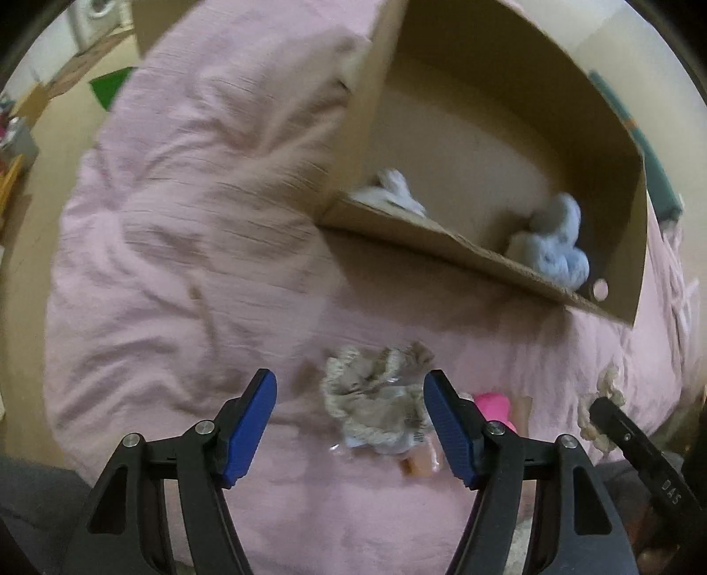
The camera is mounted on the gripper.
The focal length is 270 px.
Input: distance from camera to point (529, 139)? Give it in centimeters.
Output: about 20cm
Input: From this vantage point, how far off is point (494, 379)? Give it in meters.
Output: about 0.18m
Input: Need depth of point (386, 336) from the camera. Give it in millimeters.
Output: about 161mm
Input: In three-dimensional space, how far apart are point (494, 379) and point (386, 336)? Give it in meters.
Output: about 0.10m
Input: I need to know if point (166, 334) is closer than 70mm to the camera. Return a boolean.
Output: false
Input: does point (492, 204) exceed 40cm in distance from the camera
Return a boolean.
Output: false
